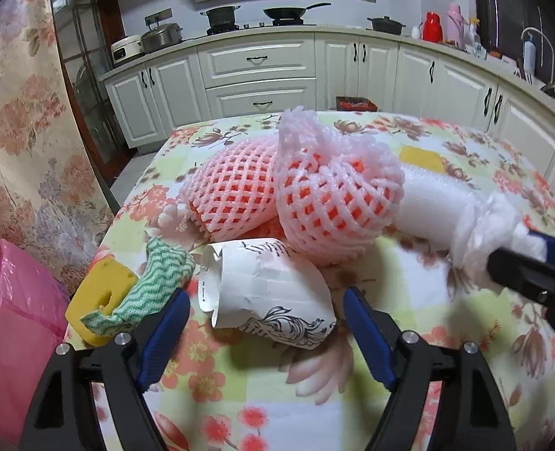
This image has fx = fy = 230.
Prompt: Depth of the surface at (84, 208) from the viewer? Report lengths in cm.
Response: roughly 40.7 cm

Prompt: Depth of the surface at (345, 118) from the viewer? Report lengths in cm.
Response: roughly 35.6 cm

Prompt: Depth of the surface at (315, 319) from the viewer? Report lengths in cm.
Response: roughly 11.7 cm

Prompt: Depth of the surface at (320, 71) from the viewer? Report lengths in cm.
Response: roughly 126.8 cm

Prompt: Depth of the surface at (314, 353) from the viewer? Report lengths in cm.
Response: roughly 12.9 cm

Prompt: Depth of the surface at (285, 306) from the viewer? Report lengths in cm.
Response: roughly 11.2 cm

